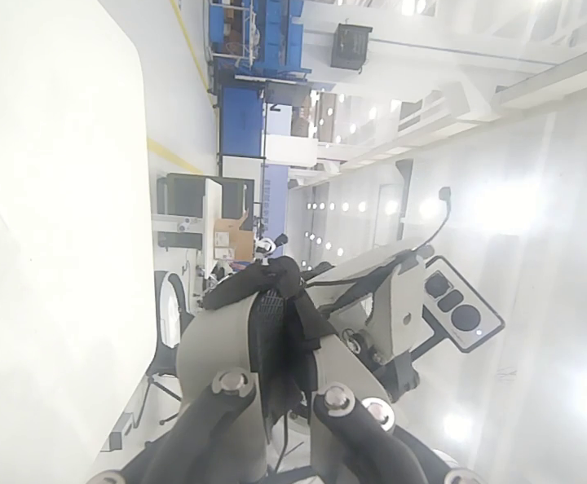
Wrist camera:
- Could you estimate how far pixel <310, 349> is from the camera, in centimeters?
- Maybe 11.0 centimeters.
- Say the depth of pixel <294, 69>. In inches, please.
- It's roughly 226.6 inches from the lens.
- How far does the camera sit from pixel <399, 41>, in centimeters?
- About 557.6 centimeters from the camera.
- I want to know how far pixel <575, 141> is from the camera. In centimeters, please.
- It's roughly 426.9 centimeters from the lens.
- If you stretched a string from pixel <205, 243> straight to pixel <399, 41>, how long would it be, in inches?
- My estimate is 183.8 inches.
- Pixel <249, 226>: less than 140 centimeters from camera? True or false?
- False.
